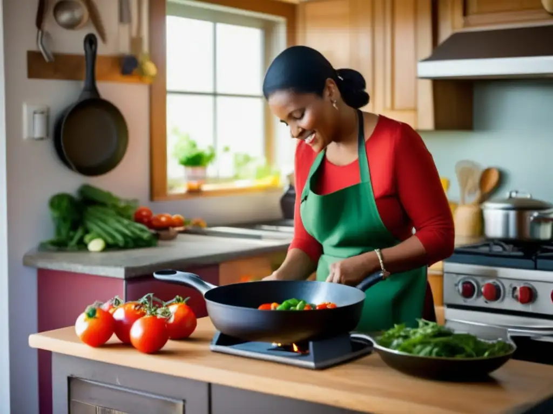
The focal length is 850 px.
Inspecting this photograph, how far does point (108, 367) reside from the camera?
6.22ft

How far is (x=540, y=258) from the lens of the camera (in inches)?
129

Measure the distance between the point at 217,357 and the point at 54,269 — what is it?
1.55 m

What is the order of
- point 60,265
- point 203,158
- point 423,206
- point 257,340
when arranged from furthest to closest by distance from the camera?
point 203,158, point 60,265, point 423,206, point 257,340

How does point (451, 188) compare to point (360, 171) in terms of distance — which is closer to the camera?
point (360, 171)

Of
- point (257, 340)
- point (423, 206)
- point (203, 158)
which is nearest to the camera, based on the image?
point (257, 340)

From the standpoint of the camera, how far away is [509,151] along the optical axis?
13.9 ft

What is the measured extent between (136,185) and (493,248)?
1603mm

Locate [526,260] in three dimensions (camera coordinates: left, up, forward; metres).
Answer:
(-0.97, -0.21, 3.30)

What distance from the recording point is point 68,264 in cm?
310

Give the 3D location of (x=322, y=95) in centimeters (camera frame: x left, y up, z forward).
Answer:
(-12, 28, 215)

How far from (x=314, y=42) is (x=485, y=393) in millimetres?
3181

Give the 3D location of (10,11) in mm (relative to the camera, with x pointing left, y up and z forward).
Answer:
(1022, 752, 3254)

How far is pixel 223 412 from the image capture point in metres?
1.74

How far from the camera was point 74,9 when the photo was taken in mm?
3432

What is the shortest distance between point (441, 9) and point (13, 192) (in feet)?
6.83

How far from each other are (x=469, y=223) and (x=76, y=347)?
2.57 m

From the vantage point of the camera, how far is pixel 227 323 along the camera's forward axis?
1747 mm

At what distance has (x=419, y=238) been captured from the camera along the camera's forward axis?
2.16m

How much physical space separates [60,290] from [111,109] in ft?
2.80

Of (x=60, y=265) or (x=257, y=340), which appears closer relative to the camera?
(x=257, y=340)

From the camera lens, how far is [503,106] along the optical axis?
13.9ft

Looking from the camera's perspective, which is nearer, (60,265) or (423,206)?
(423,206)
